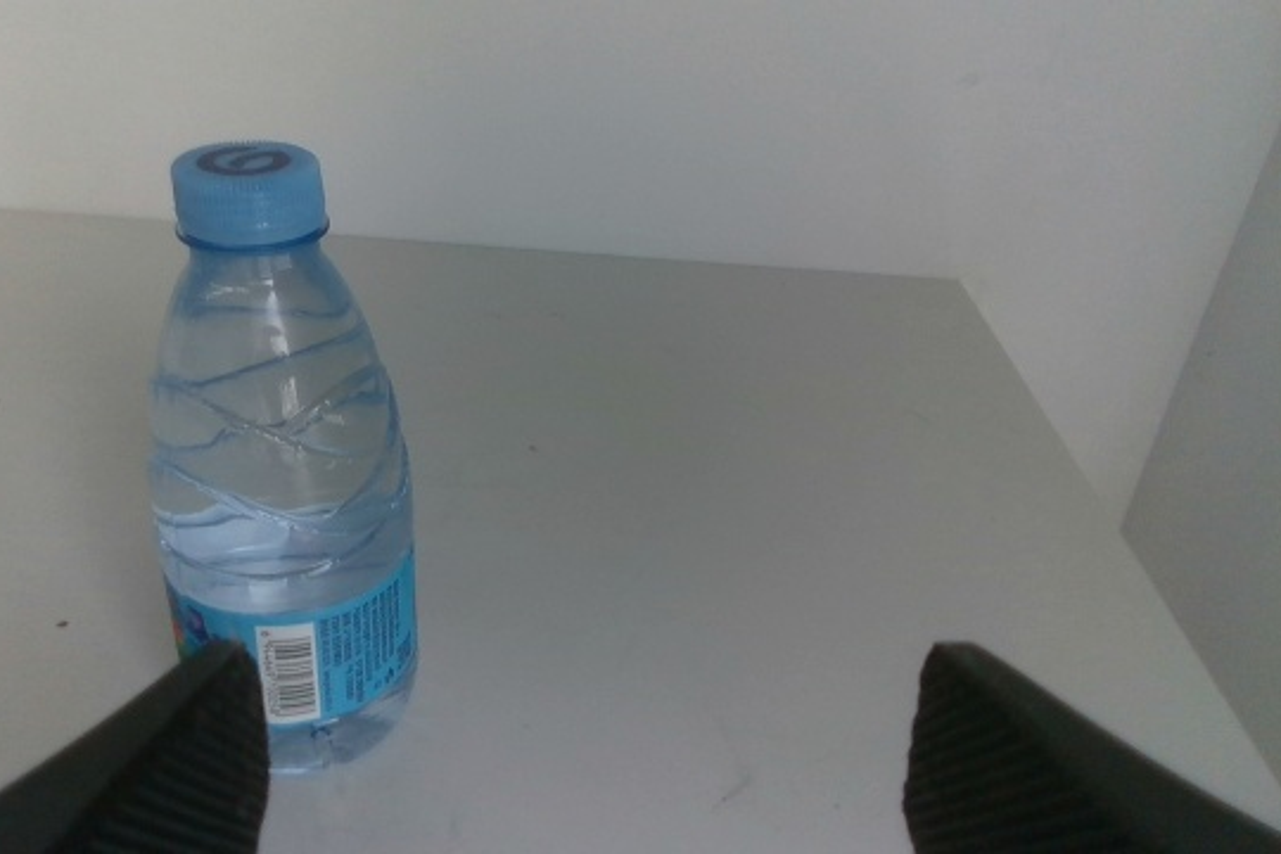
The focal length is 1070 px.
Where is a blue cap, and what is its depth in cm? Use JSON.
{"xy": [250, 205], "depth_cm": 21.4}
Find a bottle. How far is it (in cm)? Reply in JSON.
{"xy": [278, 463], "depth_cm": 24.2}
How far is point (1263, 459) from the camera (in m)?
0.588
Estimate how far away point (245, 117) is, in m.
0.609
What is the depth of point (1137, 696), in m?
0.341
